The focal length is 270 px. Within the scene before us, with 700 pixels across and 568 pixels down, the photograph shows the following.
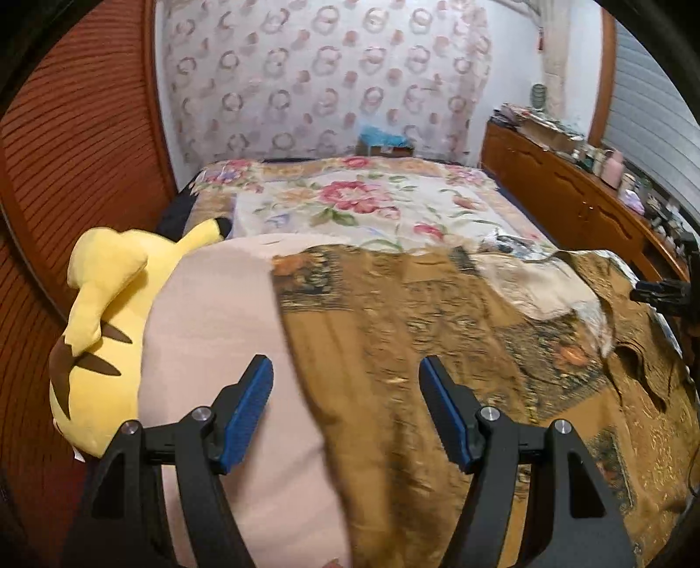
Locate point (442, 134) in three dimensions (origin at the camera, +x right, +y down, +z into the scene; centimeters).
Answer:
(70.9, -116.3, 167.2)

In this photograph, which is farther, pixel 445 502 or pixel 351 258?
pixel 351 258

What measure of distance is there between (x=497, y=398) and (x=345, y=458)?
0.384 ft

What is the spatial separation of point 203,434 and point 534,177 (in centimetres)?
195.3

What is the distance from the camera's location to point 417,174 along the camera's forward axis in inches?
44.03

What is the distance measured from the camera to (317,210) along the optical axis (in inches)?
33.32

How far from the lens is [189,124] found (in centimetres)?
137.3

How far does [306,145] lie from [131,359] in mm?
1808

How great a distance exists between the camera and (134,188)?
611 millimetres

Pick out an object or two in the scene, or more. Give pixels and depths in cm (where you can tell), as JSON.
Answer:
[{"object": "gold-brown patterned garment", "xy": [438, 350]}, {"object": "yellow plush toy", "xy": [105, 315]}, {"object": "slatted wooden panel", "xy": [66, 153]}, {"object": "pink sheet", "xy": [219, 315], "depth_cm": 16.2}, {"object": "floral bedspread", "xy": [350, 206], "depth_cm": 87.3}]

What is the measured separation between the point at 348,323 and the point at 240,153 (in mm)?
1932

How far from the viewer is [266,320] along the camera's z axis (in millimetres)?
161

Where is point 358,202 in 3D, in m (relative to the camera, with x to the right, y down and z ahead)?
(0.039, -0.307, 0.898)

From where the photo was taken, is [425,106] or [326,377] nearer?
[326,377]

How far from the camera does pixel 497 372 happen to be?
0.17 metres

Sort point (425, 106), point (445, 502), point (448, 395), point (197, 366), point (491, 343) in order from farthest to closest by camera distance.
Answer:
point (425, 106), point (491, 343), point (197, 366), point (445, 502), point (448, 395)

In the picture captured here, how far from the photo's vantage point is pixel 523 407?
0.491 feet

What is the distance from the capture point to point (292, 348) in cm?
14.0
